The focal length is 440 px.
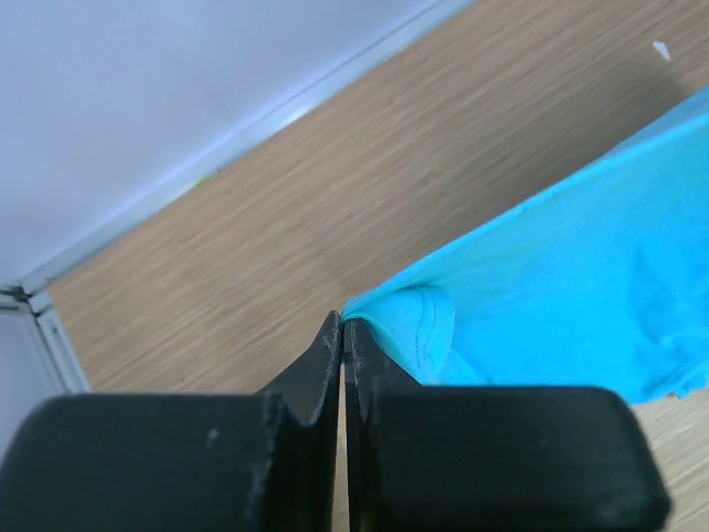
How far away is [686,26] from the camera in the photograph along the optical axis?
1.673 feet

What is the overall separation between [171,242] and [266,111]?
0.21 meters

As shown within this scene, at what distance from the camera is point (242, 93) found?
52.0 cm

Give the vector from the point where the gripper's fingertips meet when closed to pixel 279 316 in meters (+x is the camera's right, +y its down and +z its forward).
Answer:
(-0.086, 0.038, 0.365)

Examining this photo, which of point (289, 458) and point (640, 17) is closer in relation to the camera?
point (289, 458)

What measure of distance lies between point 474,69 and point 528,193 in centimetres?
17.2

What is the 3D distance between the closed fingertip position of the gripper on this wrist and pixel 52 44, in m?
0.38

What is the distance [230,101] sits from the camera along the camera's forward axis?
20.48 inches

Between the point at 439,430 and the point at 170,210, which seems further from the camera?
the point at 170,210

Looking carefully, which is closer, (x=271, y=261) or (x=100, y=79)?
(x=100, y=79)

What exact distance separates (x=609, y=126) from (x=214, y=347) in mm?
532

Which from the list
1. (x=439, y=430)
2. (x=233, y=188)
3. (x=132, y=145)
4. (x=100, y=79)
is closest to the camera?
(x=439, y=430)

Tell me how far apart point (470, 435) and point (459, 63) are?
1.924ft

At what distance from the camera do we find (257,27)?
449 mm

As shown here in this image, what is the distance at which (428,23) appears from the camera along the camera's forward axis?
560 millimetres

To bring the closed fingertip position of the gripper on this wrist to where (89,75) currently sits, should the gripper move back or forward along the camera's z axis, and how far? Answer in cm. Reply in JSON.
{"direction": "forward", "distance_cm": 24.2}

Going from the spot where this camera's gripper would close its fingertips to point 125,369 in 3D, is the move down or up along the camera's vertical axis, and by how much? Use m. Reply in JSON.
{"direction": "down", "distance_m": 0.106}

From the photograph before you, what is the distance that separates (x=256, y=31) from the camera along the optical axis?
0.45 meters

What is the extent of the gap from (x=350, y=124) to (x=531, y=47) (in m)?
0.24

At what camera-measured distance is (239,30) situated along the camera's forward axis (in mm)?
440

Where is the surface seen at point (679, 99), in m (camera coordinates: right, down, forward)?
(0.374, -0.195, 0.496)

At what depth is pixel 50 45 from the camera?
0.35 metres

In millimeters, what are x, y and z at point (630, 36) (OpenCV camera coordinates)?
(331, -279, 517)

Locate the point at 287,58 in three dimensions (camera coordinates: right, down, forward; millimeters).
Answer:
(-81, -249, 512)

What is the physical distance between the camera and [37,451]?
31 millimetres

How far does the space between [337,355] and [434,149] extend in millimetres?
461

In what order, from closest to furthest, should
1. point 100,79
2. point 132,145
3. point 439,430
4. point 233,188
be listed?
point 439,430, point 100,79, point 132,145, point 233,188
